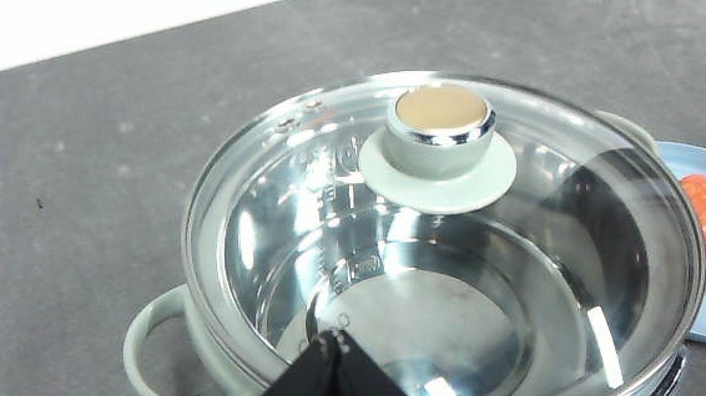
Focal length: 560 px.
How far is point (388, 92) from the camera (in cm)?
36.0
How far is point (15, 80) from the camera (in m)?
0.679
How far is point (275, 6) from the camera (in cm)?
79.5
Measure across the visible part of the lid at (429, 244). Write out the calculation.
Real size ≈ 23.8 cm
Edge pixels: (195, 187), (695, 310)
Size in the image = √((695 - 195)² + (310 - 187)²) = 515 px
